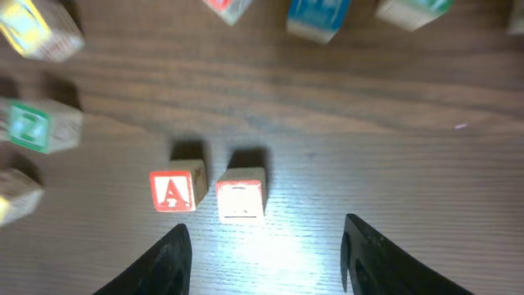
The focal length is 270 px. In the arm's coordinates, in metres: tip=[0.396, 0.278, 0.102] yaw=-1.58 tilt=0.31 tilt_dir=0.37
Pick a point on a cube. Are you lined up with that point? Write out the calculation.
Cube: at (178, 183)
Going straight down, the gripper lands at: (277, 173)
Error right in the picture ≈ -0.064 m
Error up in the picture ≈ -0.003 m
Picture right, in the arm's axes = (cos(yaw), sin(yaw)) = (cos(-1.58), sin(-1.58)) = (-0.009, -1.000)
Picture up, in the arm's axes = (-sin(yaw), cos(yaw)) = (1.000, -0.009)
Move = error right × picture right + error up × picture up = -0.064 × (-0.009, -1.000) + (-0.003) × (1.000, -0.009) = (-0.002, 0.064) m
Target = tip + move = (0.396, 0.278) + (-0.002, 0.064) = (0.394, 0.342) m
Distance to move = √((-0.002)² + 0.064²) = 0.064 m
Lined up (within 0.02 m)? 0.064 ≥ 0.02, so no
